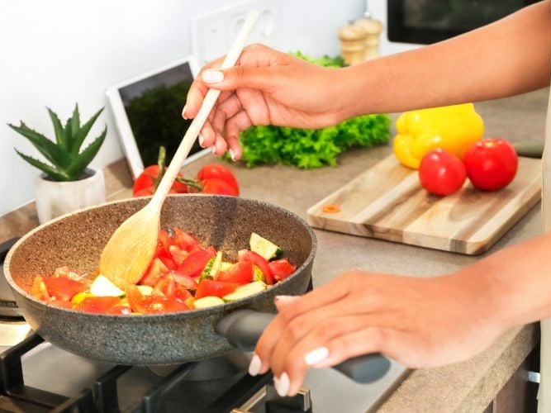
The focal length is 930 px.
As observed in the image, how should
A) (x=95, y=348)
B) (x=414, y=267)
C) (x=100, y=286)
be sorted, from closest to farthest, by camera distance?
(x=95, y=348), (x=100, y=286), (x=414, y=267)

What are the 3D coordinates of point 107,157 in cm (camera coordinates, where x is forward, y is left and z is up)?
(154, 28, 8)

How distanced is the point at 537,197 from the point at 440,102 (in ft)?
1.14

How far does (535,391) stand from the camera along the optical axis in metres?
1.29

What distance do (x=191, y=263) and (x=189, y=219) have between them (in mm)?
112

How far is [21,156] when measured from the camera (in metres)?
1.28

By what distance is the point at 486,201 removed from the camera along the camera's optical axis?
1385 millimetres

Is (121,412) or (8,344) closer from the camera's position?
(121,412)

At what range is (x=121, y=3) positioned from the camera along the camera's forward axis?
149 cm

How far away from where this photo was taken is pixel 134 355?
840 millimetres

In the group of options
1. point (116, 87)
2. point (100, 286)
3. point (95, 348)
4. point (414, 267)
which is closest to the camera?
point (95, 348)

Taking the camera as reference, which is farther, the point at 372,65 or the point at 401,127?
the point at 401,127

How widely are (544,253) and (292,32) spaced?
4.22 ft

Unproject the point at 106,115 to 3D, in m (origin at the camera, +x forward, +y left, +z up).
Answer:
(1.52, 0.27, 0.15)

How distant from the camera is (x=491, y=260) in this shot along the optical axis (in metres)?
0.69

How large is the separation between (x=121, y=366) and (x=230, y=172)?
0.55 metres

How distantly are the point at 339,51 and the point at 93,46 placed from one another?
2.45 ft

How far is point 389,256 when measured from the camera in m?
1.26

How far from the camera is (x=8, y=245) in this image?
1.25 m

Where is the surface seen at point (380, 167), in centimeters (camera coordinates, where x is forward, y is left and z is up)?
(154, -17, 7)

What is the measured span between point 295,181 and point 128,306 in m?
0.65

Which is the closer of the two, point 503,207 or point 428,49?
point 428,49

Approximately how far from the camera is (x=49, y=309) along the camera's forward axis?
0.84 metres
